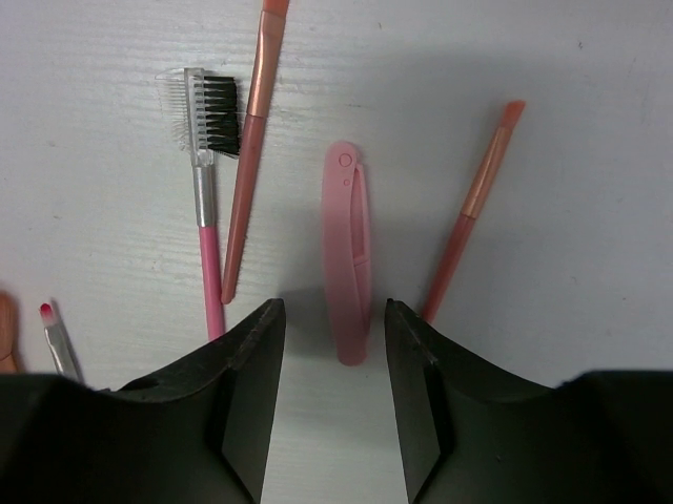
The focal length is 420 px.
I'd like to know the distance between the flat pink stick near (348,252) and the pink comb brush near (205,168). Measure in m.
0.055 meters
